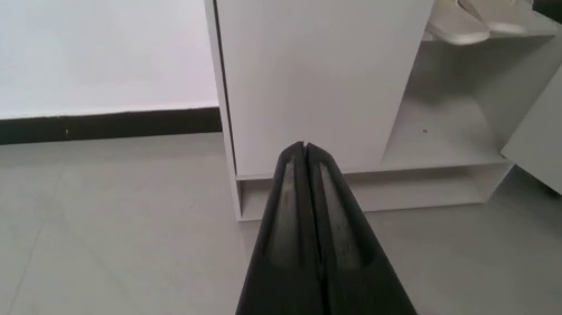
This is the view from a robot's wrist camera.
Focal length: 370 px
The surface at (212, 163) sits 27 inches from the camera.
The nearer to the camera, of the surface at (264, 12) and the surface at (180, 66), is the surface at (264, 12).
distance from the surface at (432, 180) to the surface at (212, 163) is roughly 16 inches
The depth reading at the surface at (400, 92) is 17 inches.
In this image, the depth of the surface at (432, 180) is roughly 26 inches.
